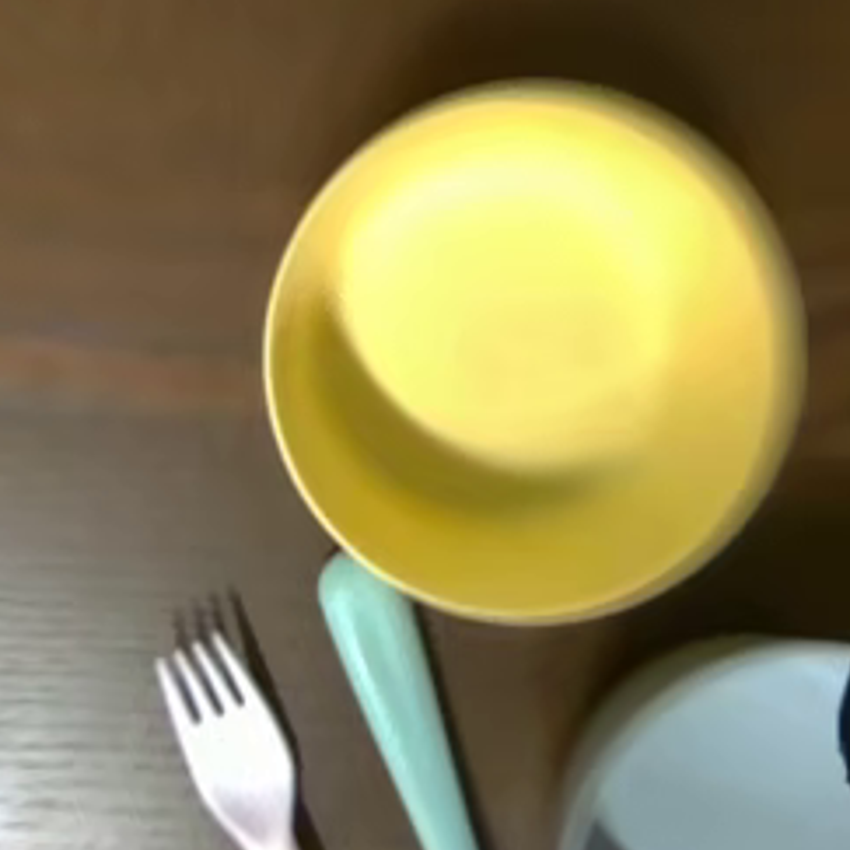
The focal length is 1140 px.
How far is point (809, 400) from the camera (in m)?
0.299
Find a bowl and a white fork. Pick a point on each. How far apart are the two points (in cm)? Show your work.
Bowl: at (533, 313), depth: about 29.6 cm
White fork: at (222, 718), depth: about 29.2 cm
Difference across the image: about 13.2 cm
Depth difference = 29.6 - 29.2 = 0.4 cm
Straight-line distance = sqrt(difference across the image^2 + depth difference^2) = sqrt(13.2^2 + 0.4^2) = 13.2 cm
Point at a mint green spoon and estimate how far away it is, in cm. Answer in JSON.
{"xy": [372, 613], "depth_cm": 29.0}
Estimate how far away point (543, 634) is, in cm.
29.9
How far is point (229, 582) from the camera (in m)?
0.296
